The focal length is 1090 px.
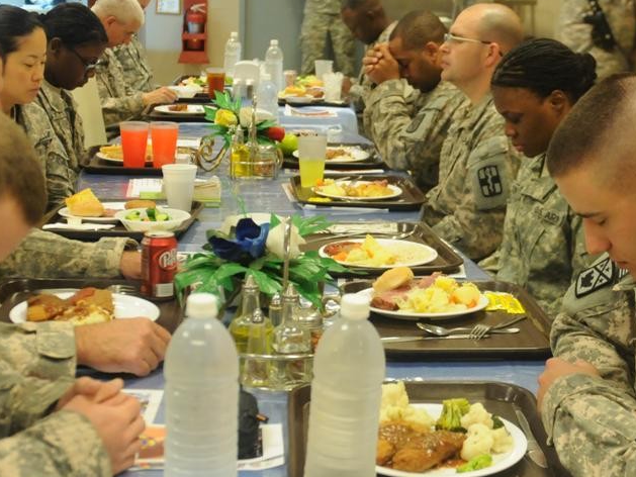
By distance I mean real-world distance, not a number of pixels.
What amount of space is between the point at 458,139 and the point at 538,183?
89cm

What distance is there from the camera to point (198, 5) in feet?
34.3

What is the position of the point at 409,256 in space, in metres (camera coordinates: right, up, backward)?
(0.21, -0.04, -2.49)

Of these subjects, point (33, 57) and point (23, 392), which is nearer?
point (23, 392)

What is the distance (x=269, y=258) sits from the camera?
182 centimetres

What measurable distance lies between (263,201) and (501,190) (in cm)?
70

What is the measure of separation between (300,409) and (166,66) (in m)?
9.47

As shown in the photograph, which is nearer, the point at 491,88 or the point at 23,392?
the point at 23,392

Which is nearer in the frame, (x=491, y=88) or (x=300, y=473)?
(x=300, y=473)

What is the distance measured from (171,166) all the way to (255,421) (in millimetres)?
1464

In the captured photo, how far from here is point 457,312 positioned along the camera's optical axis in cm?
204

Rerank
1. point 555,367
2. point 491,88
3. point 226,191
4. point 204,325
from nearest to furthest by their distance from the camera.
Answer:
point 204,325 → point 555,367 → point 491,88 → point 226,191

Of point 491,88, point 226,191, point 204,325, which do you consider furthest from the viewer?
point 226,191

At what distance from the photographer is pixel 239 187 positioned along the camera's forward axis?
3479mm

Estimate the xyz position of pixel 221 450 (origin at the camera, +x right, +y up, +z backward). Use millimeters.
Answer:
(-116, -257, -1331)

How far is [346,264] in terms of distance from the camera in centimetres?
238

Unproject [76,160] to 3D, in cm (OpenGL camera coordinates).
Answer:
(-86, 28, -390)

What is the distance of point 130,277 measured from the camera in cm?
229

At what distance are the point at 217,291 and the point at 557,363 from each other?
577mm

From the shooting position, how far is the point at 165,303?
2.11m

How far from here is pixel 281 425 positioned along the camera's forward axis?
1.59 metres

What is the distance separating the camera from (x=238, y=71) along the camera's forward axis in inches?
222

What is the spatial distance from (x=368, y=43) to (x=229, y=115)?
9.96 ft
